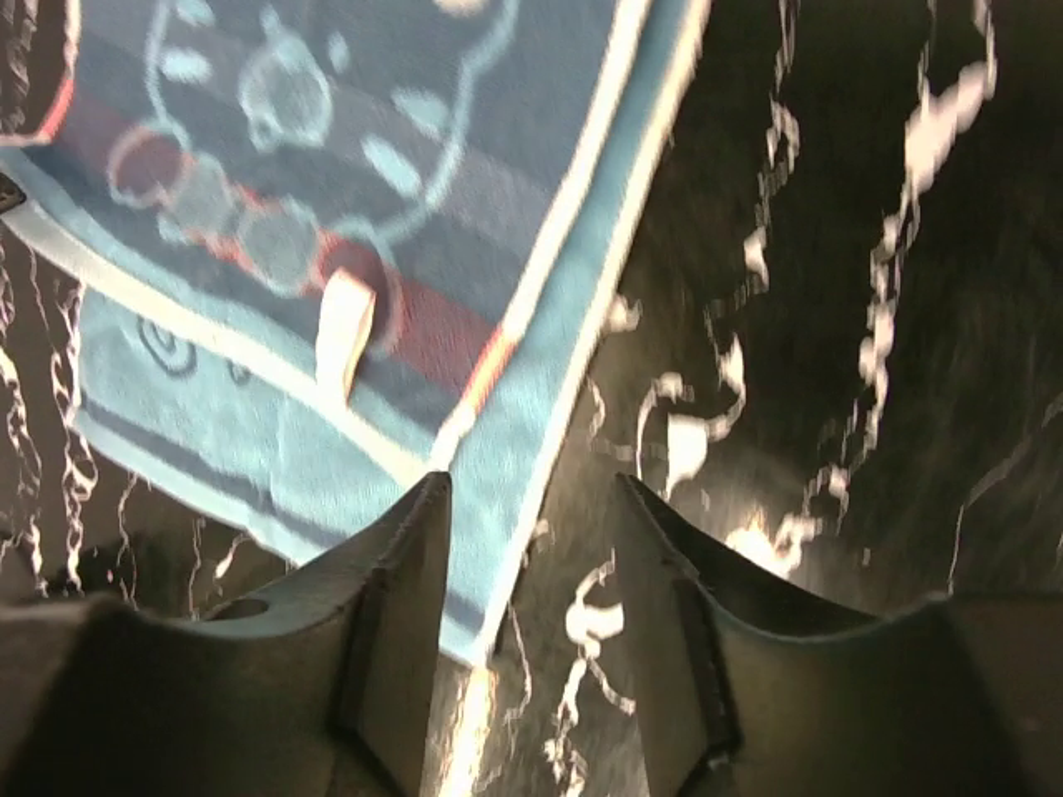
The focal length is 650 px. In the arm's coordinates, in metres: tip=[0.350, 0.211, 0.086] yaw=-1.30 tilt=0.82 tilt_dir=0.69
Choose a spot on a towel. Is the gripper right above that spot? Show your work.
Towel: at (249, 452)
Where the gripper would land: (621, 435)
Gap right in the picture ~ -0.166 m
Gap up in the picture ~ -0.017 m
Picture right, in the arm's axes = (cos(yaw), sin(yaw)) = (cos(-1.30), sin(-1.30)) = (0.267, -0.964)
Picture up, in the arm's axes = (-sin(yaw), cos(yaw)) = (0.964, 0.267)
Move = gap right * picture right + gap up * picture up = -0.166 * (0.267, -0.964) + (-0.017) * (0.964, 0.267) = (-0.061, 0.155) m
New position = tip + move = (0.350, 0.211) + (-0.061, 0.155) = (0.289, 0.366) m
Distance to move = sqrt((-0.061)**2 + 0.155**2) = 0.167 m
Lined up (within 0.02 m)? 0.167 >= 0.02, so no
